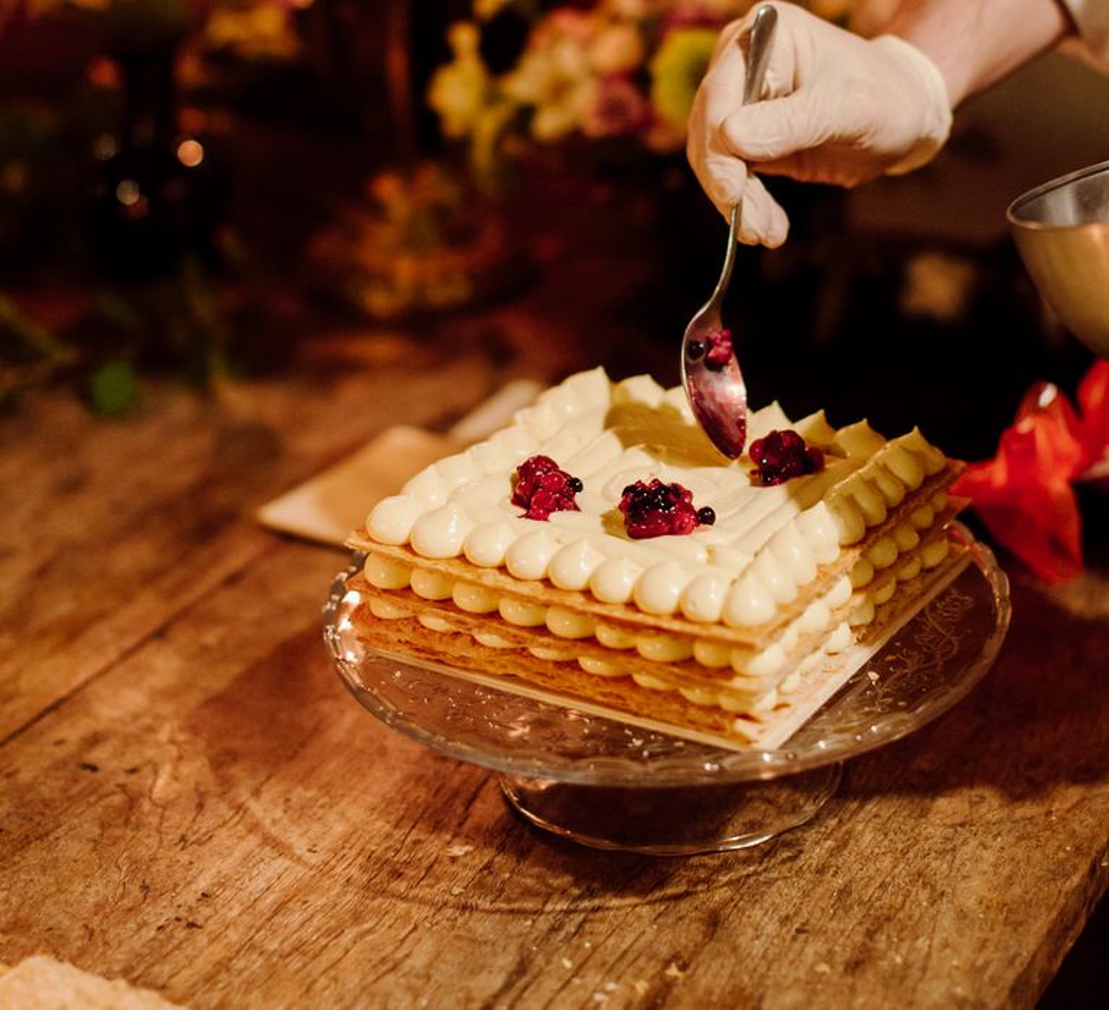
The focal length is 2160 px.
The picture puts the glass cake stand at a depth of 0.882 m.
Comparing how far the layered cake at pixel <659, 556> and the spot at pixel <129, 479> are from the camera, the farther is the spot at pixel <129, 479>.
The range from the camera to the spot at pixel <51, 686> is 1.091 m.
